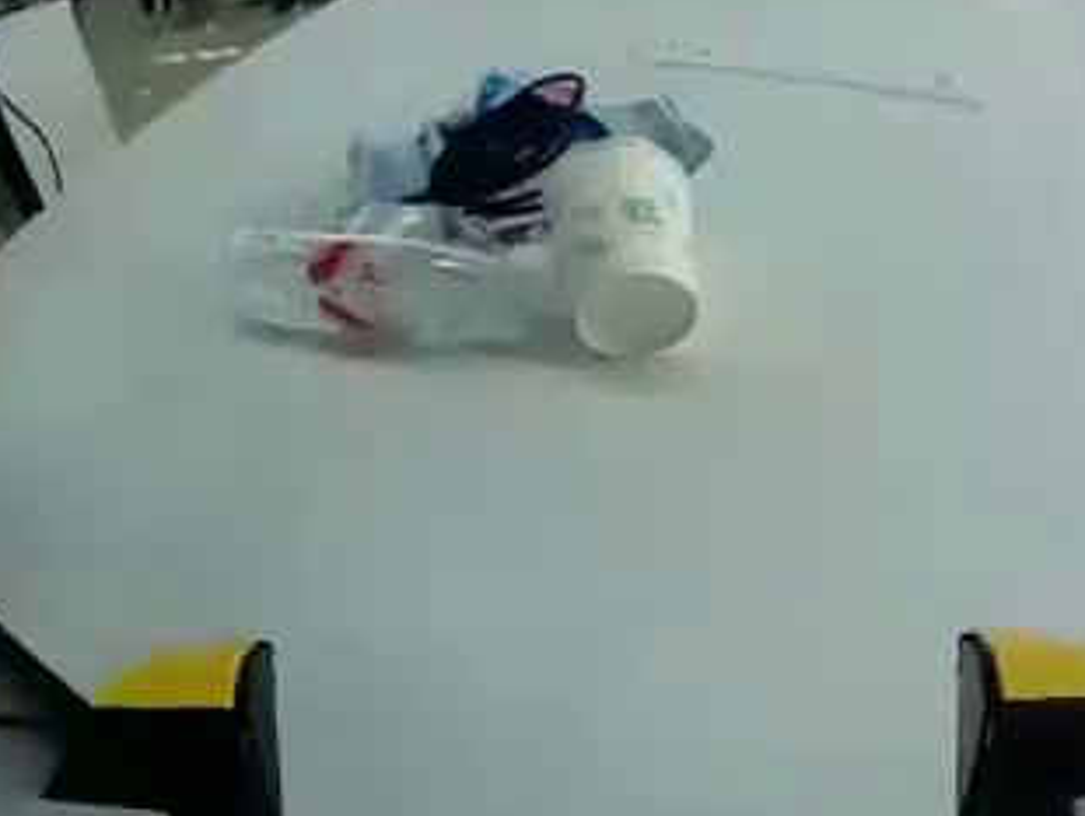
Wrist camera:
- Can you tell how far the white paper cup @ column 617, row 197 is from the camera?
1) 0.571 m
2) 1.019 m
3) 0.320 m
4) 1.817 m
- 3
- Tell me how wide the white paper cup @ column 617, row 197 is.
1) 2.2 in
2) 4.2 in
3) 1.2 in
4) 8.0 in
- 1
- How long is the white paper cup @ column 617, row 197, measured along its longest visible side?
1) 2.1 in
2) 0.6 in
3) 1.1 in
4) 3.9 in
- 4
